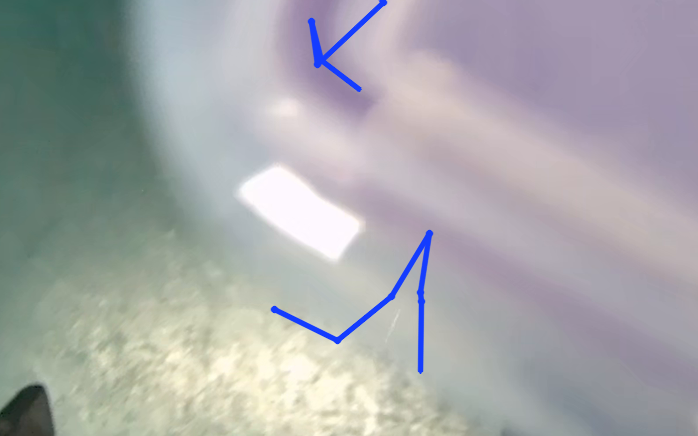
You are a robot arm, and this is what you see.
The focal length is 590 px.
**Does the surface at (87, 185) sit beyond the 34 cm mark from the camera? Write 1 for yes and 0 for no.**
0

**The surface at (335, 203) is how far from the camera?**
It's 16.5 cm away.

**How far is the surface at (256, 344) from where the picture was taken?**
It's 17.5 cm away.

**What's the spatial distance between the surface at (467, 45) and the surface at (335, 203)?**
It comes to 5.2 cm.

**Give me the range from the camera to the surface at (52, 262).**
Roughly 17.6 cm from the viewpoint.

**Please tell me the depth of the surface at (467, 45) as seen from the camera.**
Its depth is about 15.3 cm.

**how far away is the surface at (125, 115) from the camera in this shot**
Maybe 16.5 cm.

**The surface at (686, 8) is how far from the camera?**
About 14.8 cm.

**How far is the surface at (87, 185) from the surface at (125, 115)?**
Just about 2.4 cm.

